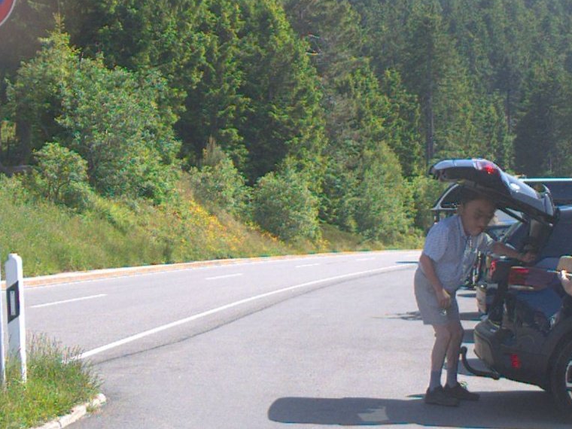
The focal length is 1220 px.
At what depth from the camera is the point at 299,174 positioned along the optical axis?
77092mm

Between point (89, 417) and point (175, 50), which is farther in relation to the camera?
point (175, 50)

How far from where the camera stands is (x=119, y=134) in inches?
2054

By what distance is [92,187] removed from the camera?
1933 inches

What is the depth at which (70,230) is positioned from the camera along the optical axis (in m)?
43.2

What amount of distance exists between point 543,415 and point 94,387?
351 cm

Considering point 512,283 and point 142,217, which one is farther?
point 142,217

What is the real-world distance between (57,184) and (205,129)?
105 feet

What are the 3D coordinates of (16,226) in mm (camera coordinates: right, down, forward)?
(-8868, 356, 39545)

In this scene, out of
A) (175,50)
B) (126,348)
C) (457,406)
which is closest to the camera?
(457,406)

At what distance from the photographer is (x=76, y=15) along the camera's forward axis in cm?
5949

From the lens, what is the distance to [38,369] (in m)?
9.04

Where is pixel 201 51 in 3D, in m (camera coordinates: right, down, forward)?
(-4.97, -9.09, 71.05)

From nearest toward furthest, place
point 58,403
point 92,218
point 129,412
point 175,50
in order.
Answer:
point 58,403 → point 129,412 → point 92,218 → point 175,50

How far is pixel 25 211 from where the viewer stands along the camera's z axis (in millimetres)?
42643

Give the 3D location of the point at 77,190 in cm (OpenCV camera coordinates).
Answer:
(-805, -87, 4636)

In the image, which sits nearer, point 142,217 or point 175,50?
point 142,217

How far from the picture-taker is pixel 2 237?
35.7m

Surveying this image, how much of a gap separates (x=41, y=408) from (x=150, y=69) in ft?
176

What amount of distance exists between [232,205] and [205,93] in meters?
8.82

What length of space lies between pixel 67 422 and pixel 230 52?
230ft

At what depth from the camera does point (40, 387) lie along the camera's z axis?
877 centimetres

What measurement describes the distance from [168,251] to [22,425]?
4228 cm
